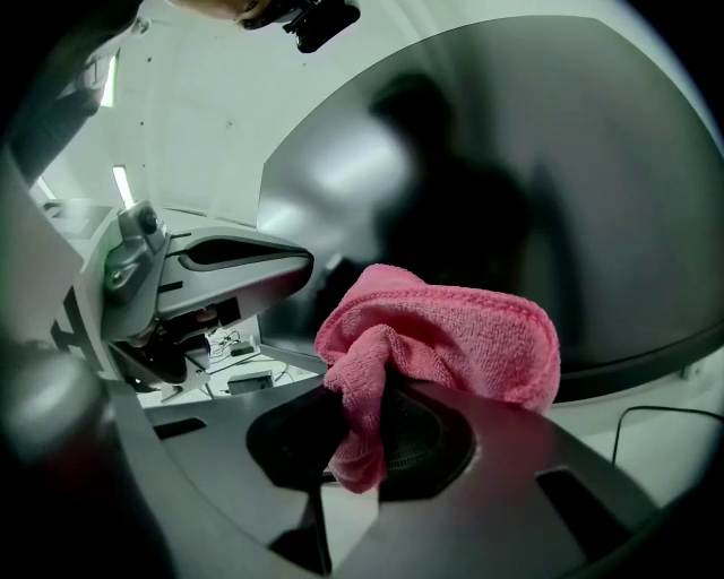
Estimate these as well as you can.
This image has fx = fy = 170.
### quick q: the point at (220, 215) farther from cam than the point at (241, 164)? Yes or no?
yes

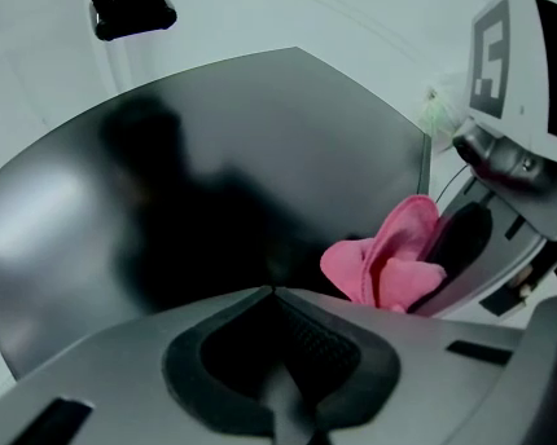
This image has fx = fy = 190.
### quick q: the point at (106, 57) farther from cam than the point at (302, 25)? Yes or no?
yes

